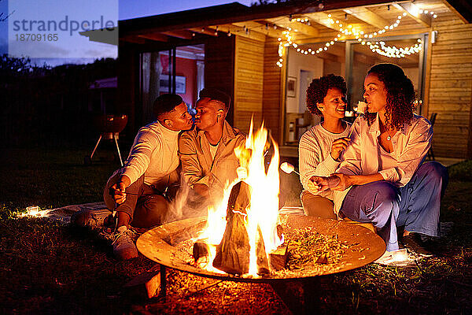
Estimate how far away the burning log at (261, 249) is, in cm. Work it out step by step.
Opposite edges: (258, 227), (265, 275)
Physical span ≈ 23.4 cm
Span in the image = √((265 - 258)² + (275 - 227)²) = 49 px
Focal length ≈ 420 px
Distance from the camera = focal length · physical span / span in the image = 420 · 23.4 / 49 = 200.6 cm
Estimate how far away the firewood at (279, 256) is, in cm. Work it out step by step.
Opposite edges: (281, 244), (281, 270)
Physical span ≈ 12.7 cm
Span in the image = 270 - 244 = 26 px
Distance from the camera = focal length · physical span / span in the image = 420 · 12.7 / 26 = 205.2 cm
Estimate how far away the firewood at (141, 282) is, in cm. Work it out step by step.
Opposite edges: (125, 294), (160, 275)
Physical span ≈ 20.9 cm
Span in the image = √((160 - 125)² + (294 - 275)²) = 40 px
Distance from the camera = focal length · physical span / span in the image = 420 · 20.9 / 40 = 219.4 cm
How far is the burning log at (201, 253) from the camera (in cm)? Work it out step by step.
Opposite edges: (197, 241), (197, 262)
Physical span ≈ 10.5 cm
Span in the image = 262 - 241 = 21 px
Distance from the camera = focal length · physical span / span in the image = 420 · 10.5 / 21 = 210.0 cm
